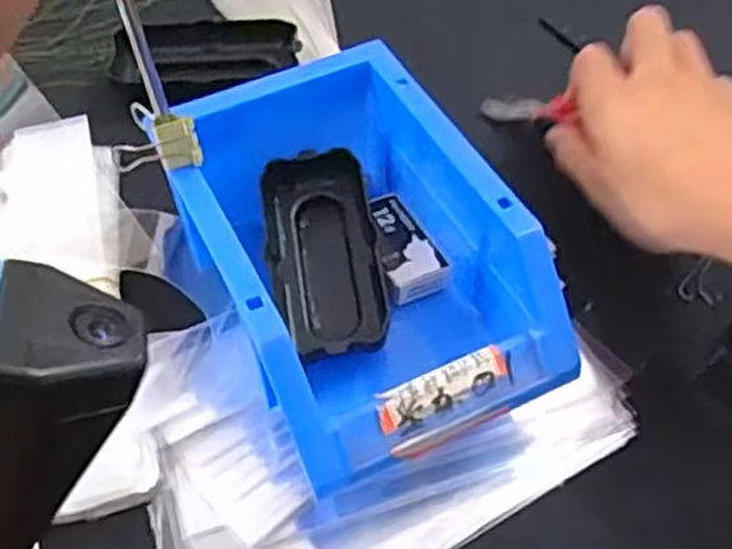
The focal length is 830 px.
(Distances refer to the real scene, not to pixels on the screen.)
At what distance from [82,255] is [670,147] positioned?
0.28 m

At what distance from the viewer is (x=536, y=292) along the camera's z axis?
34.3 centimetres

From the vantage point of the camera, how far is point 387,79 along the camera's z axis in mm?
398

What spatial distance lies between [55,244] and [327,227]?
5.44 inches

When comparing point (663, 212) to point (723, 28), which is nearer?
point (663, 212)

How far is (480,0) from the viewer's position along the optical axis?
0.58 metres

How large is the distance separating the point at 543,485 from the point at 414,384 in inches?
3.51

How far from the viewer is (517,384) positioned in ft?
1.12

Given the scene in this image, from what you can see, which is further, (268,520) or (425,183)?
(425,183)

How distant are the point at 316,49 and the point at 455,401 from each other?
28.0 cm

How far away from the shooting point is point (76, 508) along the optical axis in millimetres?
348

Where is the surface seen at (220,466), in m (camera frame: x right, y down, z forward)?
(-0.065, 0.085, 0.366)

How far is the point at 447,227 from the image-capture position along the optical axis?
1.297ft

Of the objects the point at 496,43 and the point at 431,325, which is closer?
the point at 431,325

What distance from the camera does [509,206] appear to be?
344mm

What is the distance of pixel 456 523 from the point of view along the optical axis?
36.4 centimetres

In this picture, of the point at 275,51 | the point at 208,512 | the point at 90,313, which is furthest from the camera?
the point at 275,51

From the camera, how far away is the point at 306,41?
52.6cm

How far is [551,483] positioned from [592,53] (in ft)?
0.73

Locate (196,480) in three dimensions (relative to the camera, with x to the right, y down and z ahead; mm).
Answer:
(-74, 89, 359)

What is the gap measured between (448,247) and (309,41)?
201mm

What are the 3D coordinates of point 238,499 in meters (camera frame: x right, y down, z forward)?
(-0.055, 0.097, 0.357)

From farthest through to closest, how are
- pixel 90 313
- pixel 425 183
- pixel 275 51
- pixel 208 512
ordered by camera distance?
pixel 275 51, pixel 425 183, pixel 208 512, pixel 90 313
